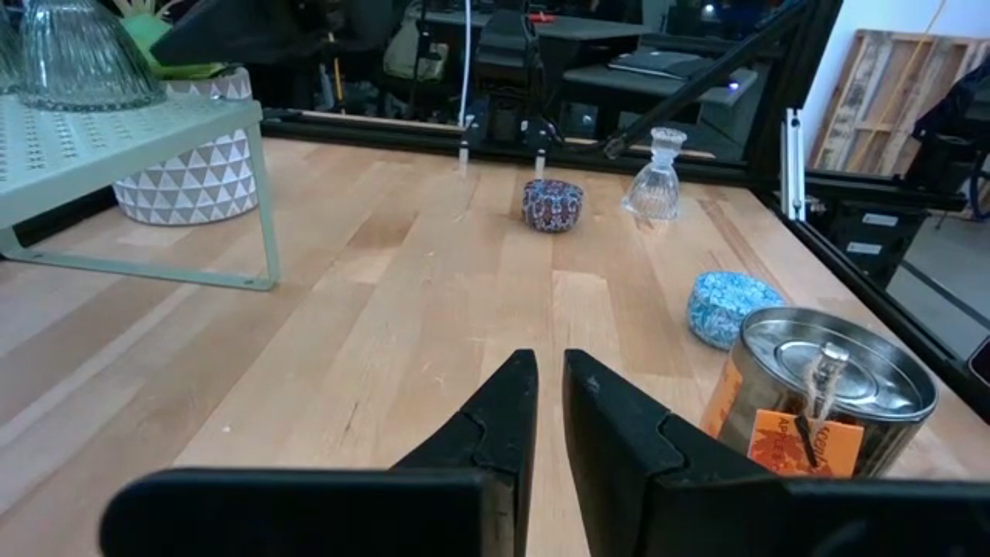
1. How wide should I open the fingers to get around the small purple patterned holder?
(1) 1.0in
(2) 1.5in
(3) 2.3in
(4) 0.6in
3
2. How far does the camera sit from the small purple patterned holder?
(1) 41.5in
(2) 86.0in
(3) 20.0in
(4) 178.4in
3
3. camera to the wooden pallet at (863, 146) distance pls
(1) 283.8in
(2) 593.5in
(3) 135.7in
3
